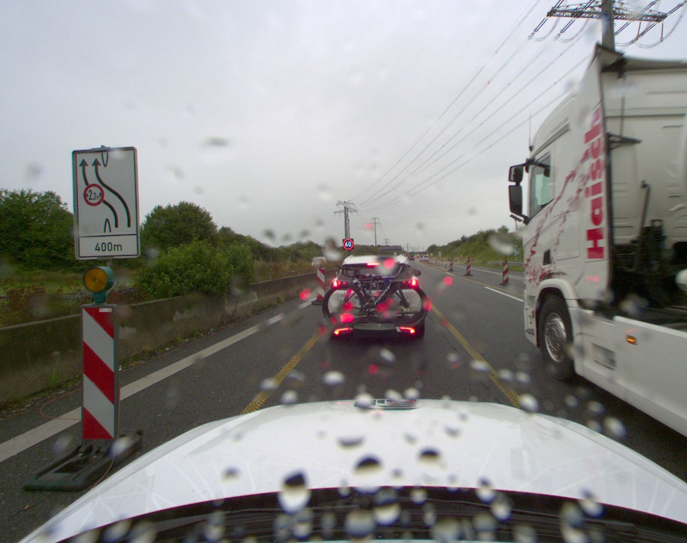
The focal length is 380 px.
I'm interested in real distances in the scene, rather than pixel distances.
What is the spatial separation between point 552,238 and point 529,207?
0.65 meters

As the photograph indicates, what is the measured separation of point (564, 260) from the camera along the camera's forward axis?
414cm

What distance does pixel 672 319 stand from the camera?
2.98 meters

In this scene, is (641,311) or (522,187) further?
(522,187)

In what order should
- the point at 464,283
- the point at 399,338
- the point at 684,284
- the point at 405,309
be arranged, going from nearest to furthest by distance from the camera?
the point at 684,284 < the point at 399,338 < the point at 405,309 < the point at 464,283

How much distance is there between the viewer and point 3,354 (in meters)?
4.53

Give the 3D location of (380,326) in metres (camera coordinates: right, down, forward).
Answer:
(0.59, 0.83, 5.85)

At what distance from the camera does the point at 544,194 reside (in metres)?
4.89

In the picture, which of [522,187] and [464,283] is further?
[464,283]

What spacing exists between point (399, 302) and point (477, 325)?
8.03 feet

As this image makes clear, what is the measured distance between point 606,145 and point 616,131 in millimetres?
180

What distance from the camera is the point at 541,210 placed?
4.93 metres

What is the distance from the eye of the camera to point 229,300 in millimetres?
9835

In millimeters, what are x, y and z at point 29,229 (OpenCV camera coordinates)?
(-39771, -5382, 52824)

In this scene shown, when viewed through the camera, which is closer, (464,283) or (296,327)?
(296,327)

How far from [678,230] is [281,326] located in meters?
7.24

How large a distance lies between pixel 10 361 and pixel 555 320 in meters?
6.29

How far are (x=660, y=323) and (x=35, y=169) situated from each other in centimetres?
932

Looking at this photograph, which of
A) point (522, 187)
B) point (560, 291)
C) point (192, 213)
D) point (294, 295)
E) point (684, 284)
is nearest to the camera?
point (684, 284)

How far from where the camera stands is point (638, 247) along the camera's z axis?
2.86 m

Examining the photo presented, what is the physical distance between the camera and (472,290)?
16154mm

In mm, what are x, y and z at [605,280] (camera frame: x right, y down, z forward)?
(2473, 88, 3354)

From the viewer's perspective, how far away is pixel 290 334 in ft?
25.6
